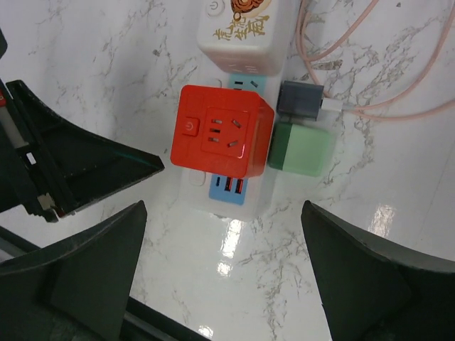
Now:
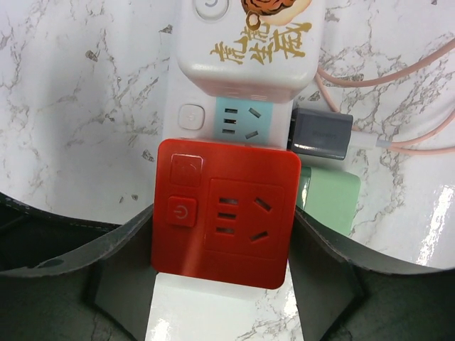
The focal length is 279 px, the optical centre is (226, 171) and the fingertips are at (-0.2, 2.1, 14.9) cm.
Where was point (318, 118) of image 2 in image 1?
[299, 88]
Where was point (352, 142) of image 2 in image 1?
[324, 106]
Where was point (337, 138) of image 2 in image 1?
[311, 102]
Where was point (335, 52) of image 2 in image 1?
[321, 45]
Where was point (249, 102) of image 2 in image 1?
[251, 76]
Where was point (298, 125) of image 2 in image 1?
[284, 93]
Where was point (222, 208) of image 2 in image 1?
[212, 125]
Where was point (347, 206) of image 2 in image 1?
[318, 152]
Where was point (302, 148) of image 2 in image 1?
[286, 109]
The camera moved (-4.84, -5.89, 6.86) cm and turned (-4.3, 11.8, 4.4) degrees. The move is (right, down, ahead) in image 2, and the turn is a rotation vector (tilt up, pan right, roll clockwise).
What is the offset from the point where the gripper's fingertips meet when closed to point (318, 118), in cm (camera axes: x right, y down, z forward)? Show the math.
In image 1: (299, 88)
Lens distortion: small
With the camera's turn undone = (299, 88) rotated by (4.3, -11.8, -4.4) degrees = (234, 64)
Parallax in x = 234 - 318 = -84 px
Pixels from centre = 234 - 226 = 8 px
Depth = (focal length × move right - pixels from centre × move ahead) / parallax = (279 × (-4.84) - 8 × 6.86) / (-84) = (-1350.36 - 54.88) / (-84) = -1405.24 / (-84) = 16.7 cm
Right of the camera = (x - centre x) × depth / focal length = (318 - 226) × 16.7 / 279 = 5.5 cm
Down from the camera = (y - centre y) × depth / focal length = (118 - 171) × 16.7 / 279 = -3.2 cm
Offset = (right, down, depth) - fingertips = (5.5, -3.2, 16.7) - (-0.2, 2.1, 14.9) = (5.7, -5.3, 1.8) cm
Would closing now pinch that exact spot? no
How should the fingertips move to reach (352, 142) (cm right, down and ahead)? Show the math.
In image 1: (324, 106)
Lens distortion: small
With the camera's turn undone = (324, 106) rotated by (4.3, -11.8, -4.4) degrees = (259, 82)
Parallax in x = 259 - 352 = -93 px
Pixels from centre = 259 - 226 = 33 px
Depth = (focal length × move right - pixels from centre × move ahead) / parallax = (279 × (-4.84) - 33 × 6.86) / (-93) = (-1350.36 - 226.38) / (-93) = -1576.74 / (-93) = 17.0 cm
Right of the camera = (x - centre x) × depth / focal length = (352 - 226) × 17.0 / 279 = 7.7 cm
Down from the camera = (y - centre y) × depth / focal length = (142 - 171) × 17.0 / 279 = -1.8 cm
Offset = (right, down, depth) - fingertips = (7.7, -1.8, 17.0) - (-0.2, 2.1, 14.9) = (7.9, -3.9, 2.1) cm
Would closing now pinch that exact spot? no
